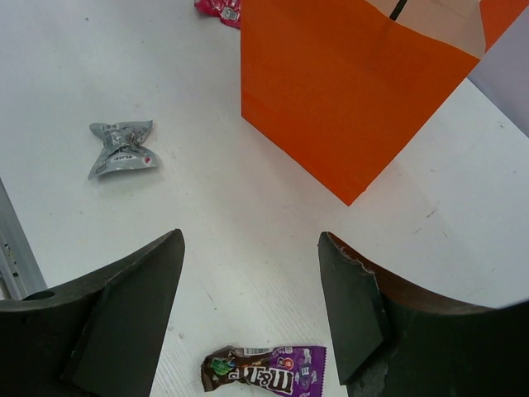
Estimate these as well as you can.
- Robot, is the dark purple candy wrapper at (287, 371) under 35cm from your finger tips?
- yes
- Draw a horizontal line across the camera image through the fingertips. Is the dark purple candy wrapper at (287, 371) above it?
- no
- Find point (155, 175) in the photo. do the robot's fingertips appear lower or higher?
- lower
